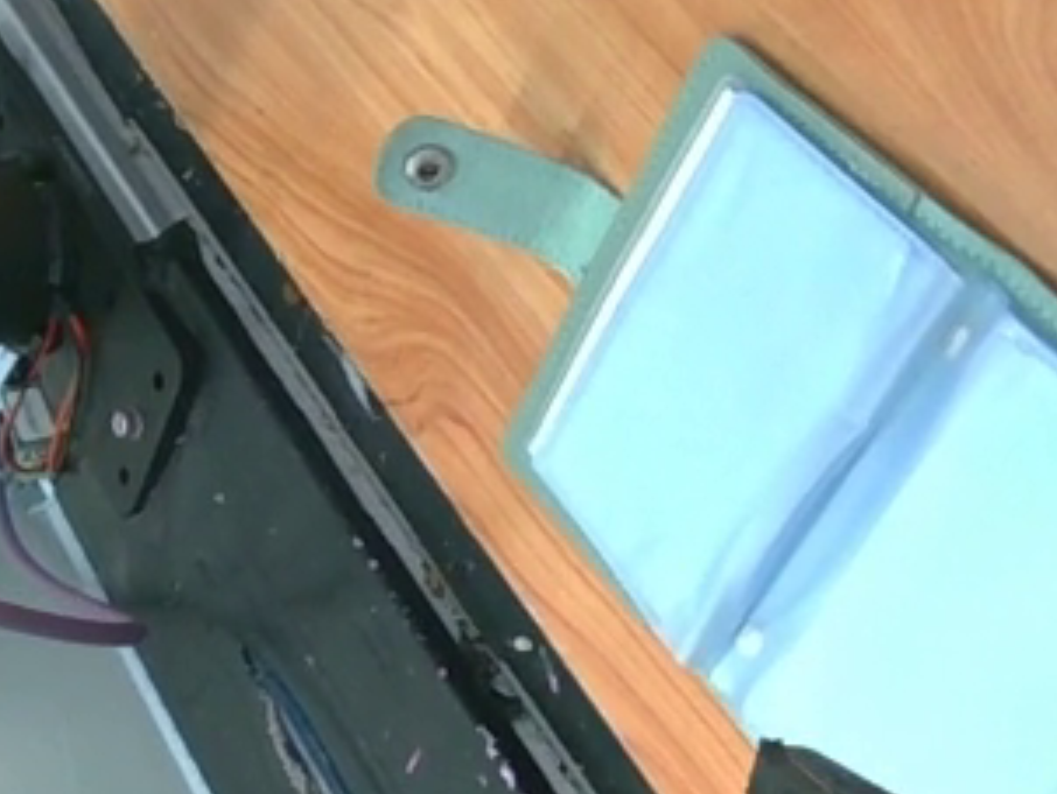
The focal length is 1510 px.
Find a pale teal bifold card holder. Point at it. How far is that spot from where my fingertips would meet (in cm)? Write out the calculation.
Where the fingertips would meet: pixel (296, 765), depth ≈ 14.9 cm
Pale teal bifold card holder: pixel (1006, 589), depth ≈ 24.6 cm
Forward = object depth − fingertip depth = 24.6 − 14.9 = 9.7 cm
Right of the fingertips ≈ 11.3 cm
Down from the fingertips ≈ -1.7 cm
Total distance = √(forward² + right² + down²) = √(9.7² + 11.3² + (-1.7)²) = 15.0 cm
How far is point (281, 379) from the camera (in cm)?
43.5
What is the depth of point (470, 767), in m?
0.38
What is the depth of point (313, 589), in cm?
42.4
